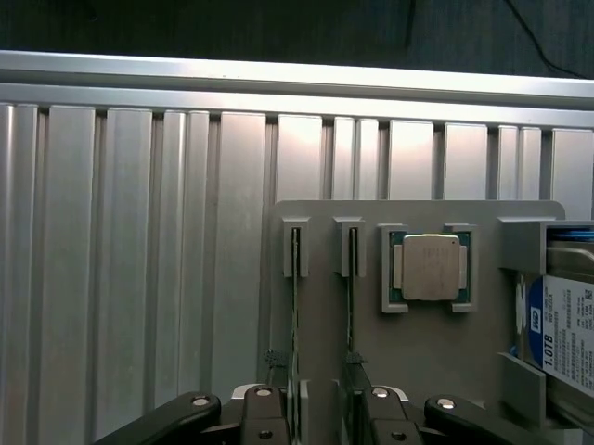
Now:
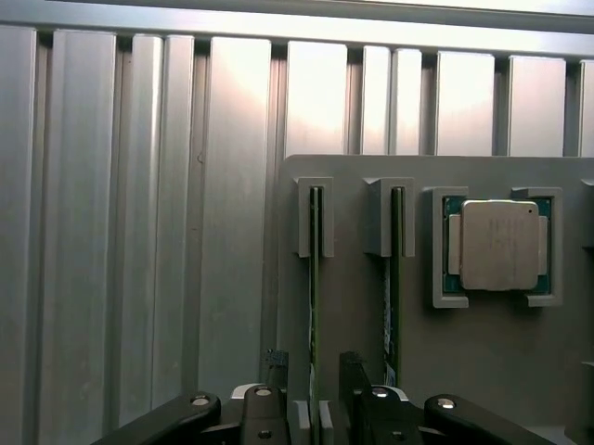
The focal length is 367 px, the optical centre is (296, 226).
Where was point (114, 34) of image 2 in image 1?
[151, 111]
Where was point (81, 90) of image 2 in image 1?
[126, 152]
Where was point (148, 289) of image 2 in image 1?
[175, 297]
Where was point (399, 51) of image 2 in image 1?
[361, 120]
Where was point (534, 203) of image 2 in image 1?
[456, 236]
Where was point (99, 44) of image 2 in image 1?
[140, 118]
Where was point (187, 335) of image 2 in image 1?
[204, 331]
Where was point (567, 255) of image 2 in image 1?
[486, 273]
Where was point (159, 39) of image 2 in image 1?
[183, 114]
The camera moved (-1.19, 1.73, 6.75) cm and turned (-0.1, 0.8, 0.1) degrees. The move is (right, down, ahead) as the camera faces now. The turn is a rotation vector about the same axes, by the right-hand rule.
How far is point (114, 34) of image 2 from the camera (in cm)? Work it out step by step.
In image 1: (151, 111)
Lens distortion: small
Corrected for the turn = (151, 111) rotated by (0.1, -0.8, -0.1) degrees = (145, 110)
Parallax in y = 110 - 34 = 76 px
Pixels from centre = 110 - 226 = -116 px
Depth = (focal length * move down - pixels from centre * move ahead) / parallax = (367 * 1.73 - (-116) * 6.75) / 76 = (634.91 - (-783)) / 76 = 1417.91 / 76 = 18.7 cm
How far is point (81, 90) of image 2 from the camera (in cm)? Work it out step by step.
In image 1: (126, 152)
Lens distortion: small
Corrected for the turn = (126, 152) rotated by (0.1, -0.8, -0.1) degrees = (120, 151)
Parallax in y = 151 - 90 = 61 px
Pixels from centre = 151 - 226 = -75 px
Depth = (focal length * move down - pixels from centre * move ahead) / parallax = (367 * 1.73 - (-75) * 6.75) / 61 = (634.91 - (-506.25)) / 61 = 1141.16 / 61 = 18.7 cm
